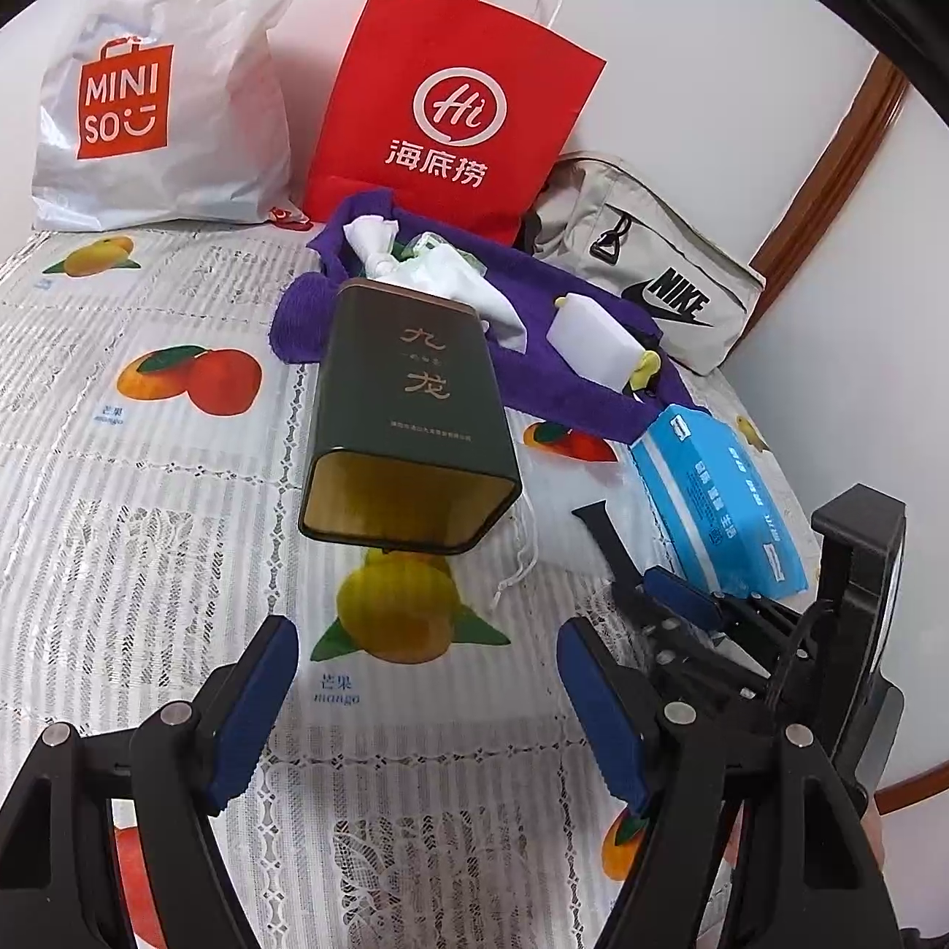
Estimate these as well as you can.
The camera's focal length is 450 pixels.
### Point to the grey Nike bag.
x=647, y=277

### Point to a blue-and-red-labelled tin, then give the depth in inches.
I can't see the blue-and-red-labelled tin here.

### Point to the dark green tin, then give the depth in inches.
x=409, y=409, 6.5 in

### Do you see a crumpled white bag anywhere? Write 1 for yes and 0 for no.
1

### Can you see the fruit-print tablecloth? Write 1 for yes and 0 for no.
1

